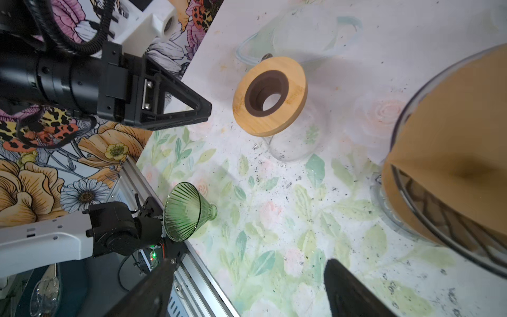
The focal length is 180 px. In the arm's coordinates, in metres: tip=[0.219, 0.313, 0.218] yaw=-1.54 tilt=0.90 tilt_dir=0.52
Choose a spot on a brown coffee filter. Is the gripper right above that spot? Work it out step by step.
Brown coffee filter: at (449, 150)
Spot straight below the gripper: (317, 240)
Offset right in the picture ≈ 0.113 m
Offset up in the picture ≈ 0.064 m
Picture right, in the arm's axes = (cos(yaw), sin(yaw)) = (cos(-1.54), sin(-1.54)) = (0.031, -1.000)
Picture up, in the arm's axes = (-sin(yaw), cos(yaw)) = (1.000, 0.031)
Move = offset right × picture right + offset up × picture up = 0.113 × (0.031, -1.000) + 0.064 × (1.000, 0.031) = (0.068, -0.111) m
Goal = tip + move = (0.219, 0.313) + (0.068, -0.111) = (0.287, 0.202) m
Distance to move = √(0.068² + (-0.111)²) = 0.130 m
Lined up (within 0.02 m)? 0.130 ≥ 0.02, so no
